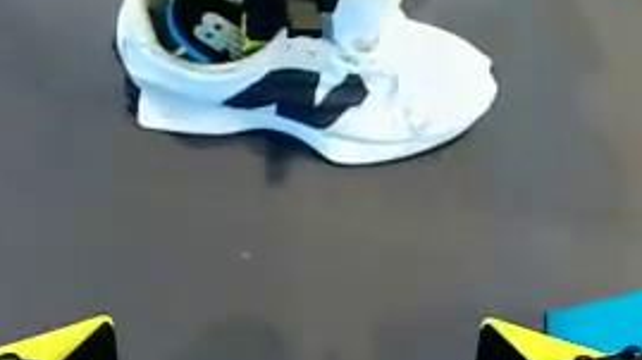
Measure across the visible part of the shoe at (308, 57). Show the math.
True span ≈ 23.9 cm
Endpoints: (138, 92), (444, 31)
Apparent span = √((444 - 138)² + (92 - 31)²) = 312 px
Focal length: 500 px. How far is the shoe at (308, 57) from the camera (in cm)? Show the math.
Distance from the camera = focal length × true span / apparent span = 500 × 23.9 / 312 = 38.3 cm
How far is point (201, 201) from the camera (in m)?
0.371
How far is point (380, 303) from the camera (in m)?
0.353
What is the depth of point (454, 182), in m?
0.395
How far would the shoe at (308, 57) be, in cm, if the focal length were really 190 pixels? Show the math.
Distance from the camera = focal length × true span / apparent span = 190 × 23.9 / 312 = 14.6 cm
